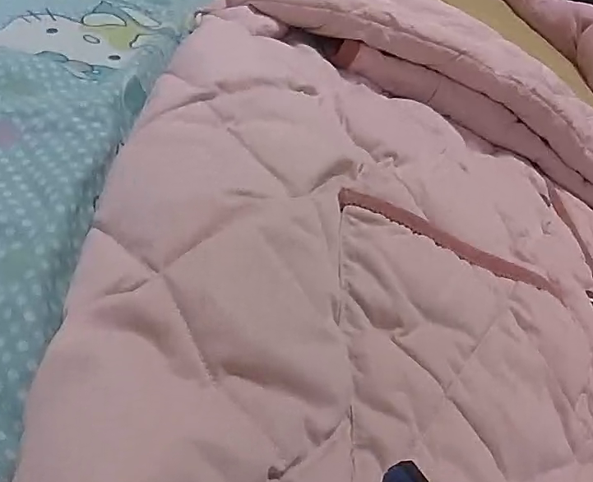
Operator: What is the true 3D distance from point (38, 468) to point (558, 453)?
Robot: roughly 19 cm
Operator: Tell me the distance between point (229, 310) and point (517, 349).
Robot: Just about 13 cm.
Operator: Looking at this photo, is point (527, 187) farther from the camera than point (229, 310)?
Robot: Yes.
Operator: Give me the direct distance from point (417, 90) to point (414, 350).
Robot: Looks like 24 cm.
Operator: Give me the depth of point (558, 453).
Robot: 17 cm.
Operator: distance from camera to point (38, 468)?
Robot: Roughly 8 cm.
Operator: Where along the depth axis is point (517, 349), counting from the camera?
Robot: The camera is 19 cm from point (517, 349).
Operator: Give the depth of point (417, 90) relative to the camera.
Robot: Roughly 35 cm from the viewpoint.
